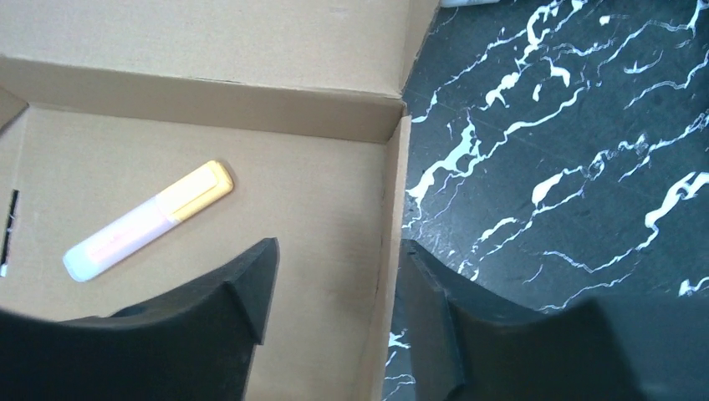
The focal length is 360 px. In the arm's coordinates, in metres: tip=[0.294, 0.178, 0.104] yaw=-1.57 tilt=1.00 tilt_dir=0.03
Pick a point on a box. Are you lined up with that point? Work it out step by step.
Box: pixel (163, 85)
Where the gripper would land if lowered straight down: (348, 248)
Error right in the picture ≈ -0.098 m
Error up in the picture ≈ 0.089 m
Picture right, in the arm's axes = (cos(yaw), sin(yaw)) = (cos(-1.57), sin(-1.57)) = (0.001, -1.000)
Picture up, in the arm's axes = (-sin(yaw), cos(yaw)) = (1.000, 0.001)
Move = error right * picture right + error up * picture up = -0.098 * (0.001, -1.000) + 0.089 * (1.000, 0.001) = (0.089, 0.098) m
Goal = tip + move = (0.294, 0.178) + (0.089, 0.098) = (0.383, 0.276) m
Length of the move = sqrt(0.089^2 + 0.098^2) = 0.132 m
Lined up (within 0.02 m)? 0.132 >= 0.02, so no
